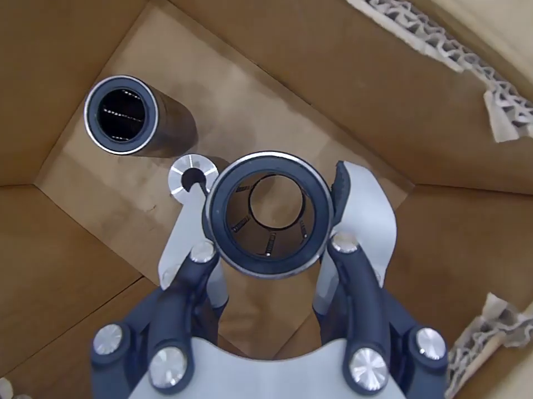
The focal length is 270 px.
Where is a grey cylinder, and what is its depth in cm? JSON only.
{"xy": [129, 117], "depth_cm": 19.1}
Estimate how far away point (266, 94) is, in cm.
22.8
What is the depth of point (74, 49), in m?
0.198
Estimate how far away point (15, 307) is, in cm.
14.7
